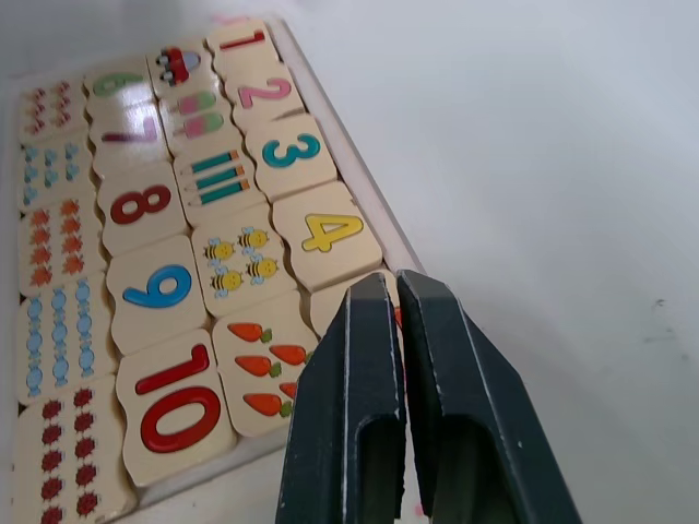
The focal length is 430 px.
Question: Which of the spot at (224, 52) and the spot at (613, 320) is at the front, depth-wise?
Answer: The spot at (613, 320)

Question: Which of the spot at (269, 237) and the spot at (575, 352) is at the front, depth-wise?
Answer: The spot at (575, 352)

Question: Which of the spot at (253, 104) and the spot at (663, 472) is at the front, depth-wise?
Answer: The spot at (663, 472)

Question: Estimate how far from the lens the spot at (179, 333) is. A rough figure will do. Don't use digits.
Answer: Twelve centimetres

Question: Quick check: how far is the spot at (269, 237) from the spot at (613, 320)? A rough figure will do. Don't use digits.
Answer: Eleven centimetres

Question: How far would I have to move to get from the spot at (253, 104) to the spot at (663, 472) in a straight line? A rough figure will do. Don't use digits.
Answer: Eighteen centimetres

